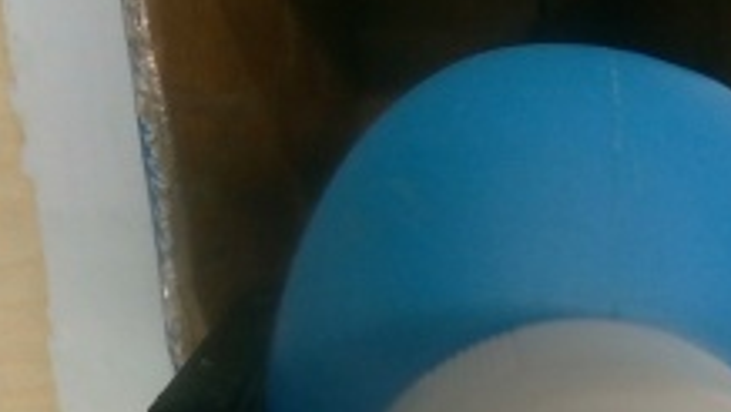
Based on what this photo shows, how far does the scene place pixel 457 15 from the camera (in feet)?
0.879

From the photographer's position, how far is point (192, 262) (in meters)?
0.124

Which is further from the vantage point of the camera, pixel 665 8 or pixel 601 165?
pixel 665 8

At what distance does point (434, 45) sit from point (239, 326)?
0.592ft

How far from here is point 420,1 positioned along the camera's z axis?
26.9 cm

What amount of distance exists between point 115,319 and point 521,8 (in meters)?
0.204

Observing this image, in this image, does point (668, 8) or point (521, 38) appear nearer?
point (668, 8)

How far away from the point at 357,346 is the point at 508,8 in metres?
0.207

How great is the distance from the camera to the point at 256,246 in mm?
155

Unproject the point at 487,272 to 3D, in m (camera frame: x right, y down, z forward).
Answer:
(0.014, 0.008, 0.081)

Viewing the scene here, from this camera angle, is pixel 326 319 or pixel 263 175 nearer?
pixel 326 319

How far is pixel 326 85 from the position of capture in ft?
0.731

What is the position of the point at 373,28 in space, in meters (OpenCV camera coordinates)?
(0.004, -0.064, 0.273)

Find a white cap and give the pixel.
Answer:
[561, 333]

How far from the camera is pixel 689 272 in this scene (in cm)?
8.1

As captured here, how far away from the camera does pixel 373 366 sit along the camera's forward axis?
3.27 inches

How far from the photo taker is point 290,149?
181 mm

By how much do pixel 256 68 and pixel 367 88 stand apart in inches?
4.69
